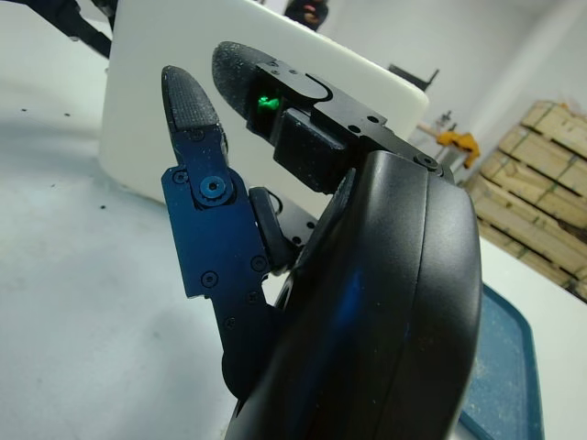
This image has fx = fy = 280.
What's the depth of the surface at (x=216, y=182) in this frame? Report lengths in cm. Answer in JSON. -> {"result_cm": 7.6}
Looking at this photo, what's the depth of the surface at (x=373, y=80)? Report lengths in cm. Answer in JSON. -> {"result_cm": 17.5}
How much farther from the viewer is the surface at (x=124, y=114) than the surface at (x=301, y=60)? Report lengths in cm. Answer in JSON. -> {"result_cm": 3.2}
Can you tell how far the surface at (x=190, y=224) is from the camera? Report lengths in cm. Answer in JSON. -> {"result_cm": 7.3}
